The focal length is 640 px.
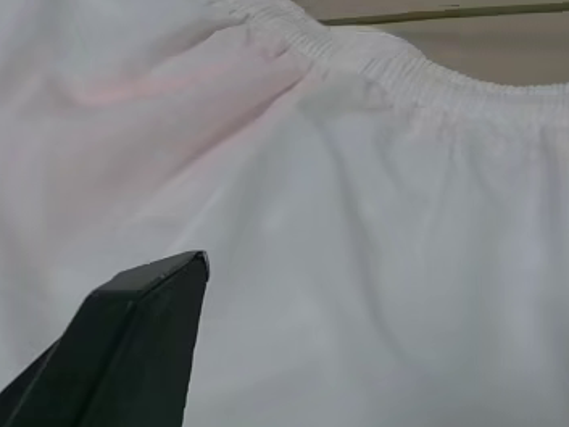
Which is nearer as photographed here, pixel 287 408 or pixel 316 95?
pixel 287 408

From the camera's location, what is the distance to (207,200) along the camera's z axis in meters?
0.22

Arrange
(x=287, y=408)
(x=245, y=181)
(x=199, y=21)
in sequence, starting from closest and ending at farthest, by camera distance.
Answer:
(x=287, y=408), (x=245, y=181), (x=199, y=21)

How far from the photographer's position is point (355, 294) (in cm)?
19.4

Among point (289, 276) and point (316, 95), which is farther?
point (316, 95)

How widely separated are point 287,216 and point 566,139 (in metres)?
0.11

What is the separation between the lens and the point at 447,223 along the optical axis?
0.696ft

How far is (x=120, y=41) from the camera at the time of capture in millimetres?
284

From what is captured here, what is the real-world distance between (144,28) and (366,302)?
6.60 inches

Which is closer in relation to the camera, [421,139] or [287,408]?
[287,408]

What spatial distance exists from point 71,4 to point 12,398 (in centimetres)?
26.1

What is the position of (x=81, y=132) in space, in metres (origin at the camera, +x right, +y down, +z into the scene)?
(-0.076, -0.030, 0.250)

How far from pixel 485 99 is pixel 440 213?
0.06 m

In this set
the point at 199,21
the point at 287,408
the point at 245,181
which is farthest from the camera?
the point at 199,21

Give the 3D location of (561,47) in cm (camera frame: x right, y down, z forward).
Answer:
(12.8, -7.7, 28.5)

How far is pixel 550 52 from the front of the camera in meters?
0.28

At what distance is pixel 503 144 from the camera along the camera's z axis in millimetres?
235

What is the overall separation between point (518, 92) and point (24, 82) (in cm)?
19.7

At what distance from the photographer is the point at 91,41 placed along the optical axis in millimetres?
283

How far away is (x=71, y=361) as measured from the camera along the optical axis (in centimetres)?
7.1

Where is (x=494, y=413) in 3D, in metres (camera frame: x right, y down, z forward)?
(0.058, 0.055, 0.168)

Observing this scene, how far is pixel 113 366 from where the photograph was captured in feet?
0.23

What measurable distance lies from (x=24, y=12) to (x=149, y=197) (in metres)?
0.12
